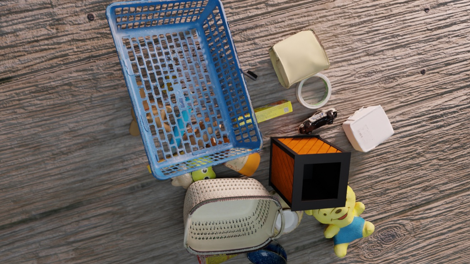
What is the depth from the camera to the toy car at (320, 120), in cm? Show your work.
Opposite edges: (298, 129), (337, 111)
Physical size across the line of sight ≈ 11.2 cm
Size in pixels = sqrt((337 - 298)^2 + (129 - 111)^2) = 43 px
Focal length ≈ 380 px
Depth = focal length * physical size / size in pixels = 380 * 11.2 / 43 = 99.0 cm
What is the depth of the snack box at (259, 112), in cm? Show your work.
Opposite edges: (233, 126), (292, 106)
Physical size across the line of sight ≈ 15.8 cm
Size in pixels = sqrt((292 - 233)^2 + (126 - 106)^2) = 62 px
Depth = focal length * physical size / size in pixels = 380 * 15.8 / 62 = 96.8 cm
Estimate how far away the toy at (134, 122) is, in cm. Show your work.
Opposite edges: (138, 80), (138, 135)
Physical size across the line of sight ≈ 12.8 cm
Size in pixels = 135 - 80 = 55 px
Depth = focal length * physical size / size in pixels = 380 * 12.8 / 55 = 88.4 cm
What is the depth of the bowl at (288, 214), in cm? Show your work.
Opposite edges: (275, 191), (275, 232)
Physical size across the line of sight ≈ 11.4 cm
Size in pixels = 232 - 191 = 41 px
Depth = focal length * physical size / size in pixels = 380 * 11.4 / 41 = 105.7 cm
